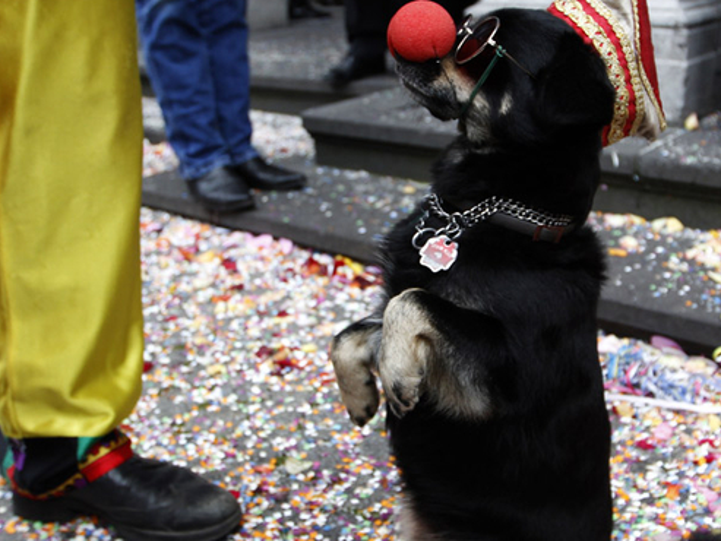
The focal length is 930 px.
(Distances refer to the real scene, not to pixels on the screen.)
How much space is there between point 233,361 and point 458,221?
52.8 inches

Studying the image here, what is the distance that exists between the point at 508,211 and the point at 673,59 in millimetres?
2405

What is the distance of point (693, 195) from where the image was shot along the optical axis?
132 inches

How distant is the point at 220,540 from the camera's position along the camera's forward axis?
2.00 m

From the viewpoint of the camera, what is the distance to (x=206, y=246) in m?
3.74

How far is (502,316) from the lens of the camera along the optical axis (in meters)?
1.55

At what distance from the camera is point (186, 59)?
143 inches

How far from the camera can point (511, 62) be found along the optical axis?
1.56m

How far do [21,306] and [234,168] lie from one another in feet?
7.36

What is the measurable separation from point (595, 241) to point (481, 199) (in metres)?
0.23

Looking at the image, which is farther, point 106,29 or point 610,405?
point 610,405

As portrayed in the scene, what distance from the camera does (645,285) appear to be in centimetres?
294

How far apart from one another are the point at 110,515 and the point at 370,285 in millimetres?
1486

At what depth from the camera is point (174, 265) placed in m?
3.56

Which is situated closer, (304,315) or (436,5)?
(436,5)

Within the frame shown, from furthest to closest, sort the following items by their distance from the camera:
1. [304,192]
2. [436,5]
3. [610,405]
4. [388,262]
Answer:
[304,192]
[610,405]
[388,262]
[436,5]

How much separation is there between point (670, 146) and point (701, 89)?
0.52 metres

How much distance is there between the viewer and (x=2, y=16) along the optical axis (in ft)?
5.38

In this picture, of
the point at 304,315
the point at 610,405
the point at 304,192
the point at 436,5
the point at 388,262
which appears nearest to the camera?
the point at 436,5

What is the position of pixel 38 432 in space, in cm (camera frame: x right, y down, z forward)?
(-66, 33, 189)

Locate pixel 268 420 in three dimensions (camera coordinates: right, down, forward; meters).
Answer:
(-0.25, 0.40, 2.48)

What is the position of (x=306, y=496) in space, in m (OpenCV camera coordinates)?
(-0.13, 0.52, 2.15)

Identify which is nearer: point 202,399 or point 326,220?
point 202,399
